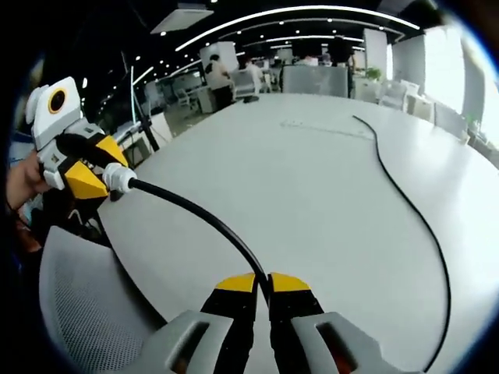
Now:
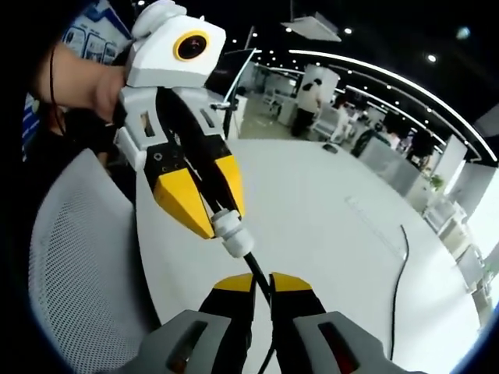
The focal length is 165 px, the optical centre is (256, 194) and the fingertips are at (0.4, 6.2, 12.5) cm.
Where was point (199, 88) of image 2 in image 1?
[79, 119]
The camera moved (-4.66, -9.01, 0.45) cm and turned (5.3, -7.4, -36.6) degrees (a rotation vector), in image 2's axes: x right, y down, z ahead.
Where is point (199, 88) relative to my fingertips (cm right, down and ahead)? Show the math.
Match in image 1: (79, 119)
Lens distortion: too large to triangulate
Estimated depth ≈ 13.6 cm
Right of the camera ≈ -5.8 cm
Down from the camera ≈ -10.8 cm
Offset = (right, down, depth) - fingertips = (-5.8, -10.8, 13.6) - (0.4, 6.2, 12.5) = (-6.2, -17.0, 1.1) cm
Between the fingers? no
